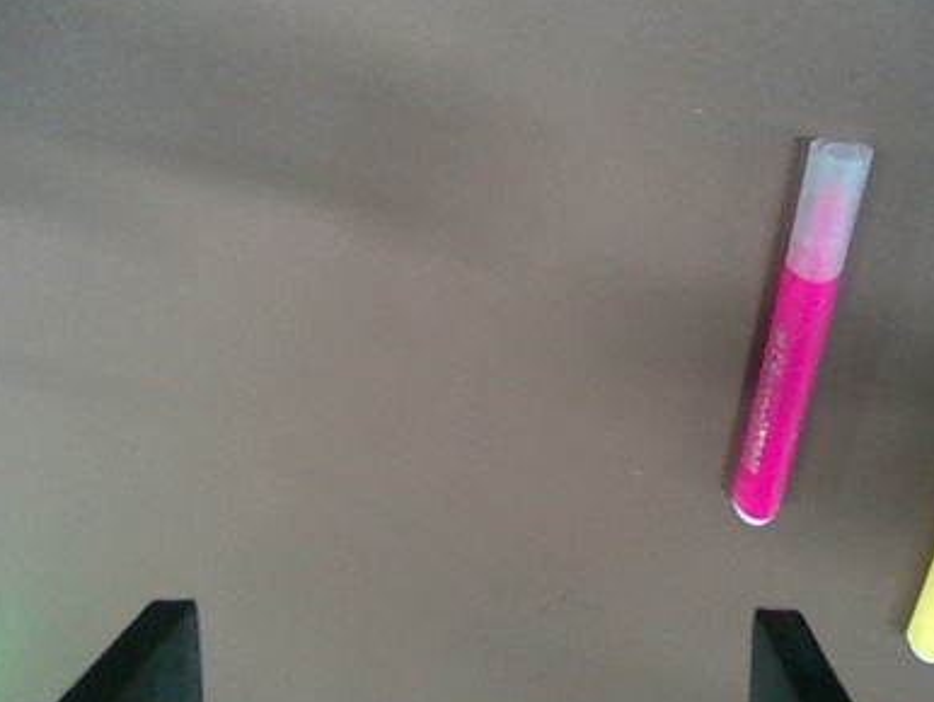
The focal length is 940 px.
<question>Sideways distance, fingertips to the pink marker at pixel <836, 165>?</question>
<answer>0.086 m to the right.</answer>
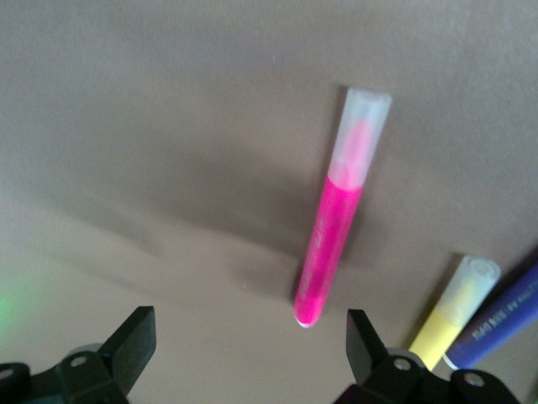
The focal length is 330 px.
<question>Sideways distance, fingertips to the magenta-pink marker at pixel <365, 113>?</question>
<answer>0.044 m to the right.</answer>
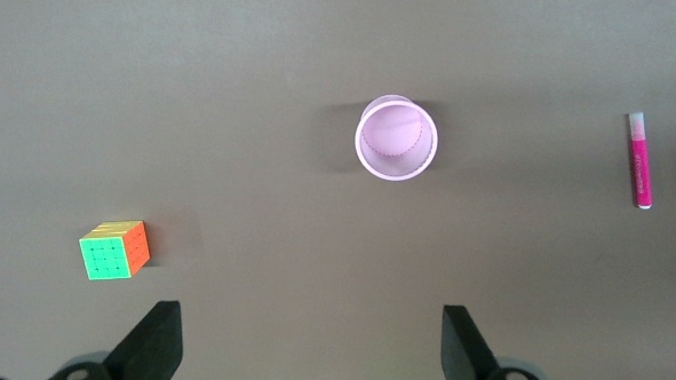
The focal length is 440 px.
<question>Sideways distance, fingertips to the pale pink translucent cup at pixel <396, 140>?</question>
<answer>0.084 m to the right.</answer>
